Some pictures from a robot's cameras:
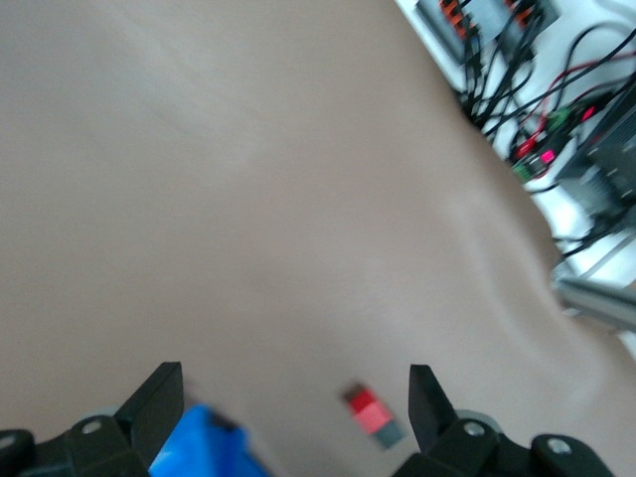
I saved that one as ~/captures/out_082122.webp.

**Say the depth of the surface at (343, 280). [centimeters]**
about 47.5 cm

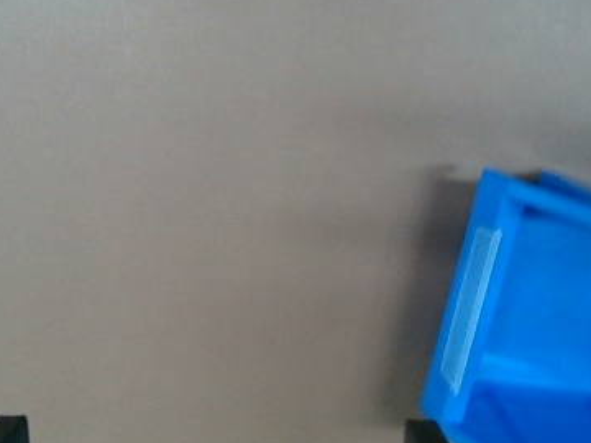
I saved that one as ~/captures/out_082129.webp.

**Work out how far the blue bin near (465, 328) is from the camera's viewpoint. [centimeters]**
about 55.8 cm

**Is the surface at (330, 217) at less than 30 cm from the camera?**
no

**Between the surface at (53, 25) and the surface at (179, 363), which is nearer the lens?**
the surface at (53, 25)

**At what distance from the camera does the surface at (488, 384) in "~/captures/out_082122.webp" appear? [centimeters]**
about 51.3 cm

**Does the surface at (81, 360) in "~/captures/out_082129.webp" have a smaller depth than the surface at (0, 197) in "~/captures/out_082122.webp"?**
no

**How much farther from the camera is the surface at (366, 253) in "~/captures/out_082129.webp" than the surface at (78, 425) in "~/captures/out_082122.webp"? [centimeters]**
48.8 cm

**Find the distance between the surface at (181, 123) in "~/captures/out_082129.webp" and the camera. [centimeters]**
about 54.6 cm

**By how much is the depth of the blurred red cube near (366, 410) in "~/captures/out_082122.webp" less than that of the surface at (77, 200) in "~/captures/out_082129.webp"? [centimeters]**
10.8 cm

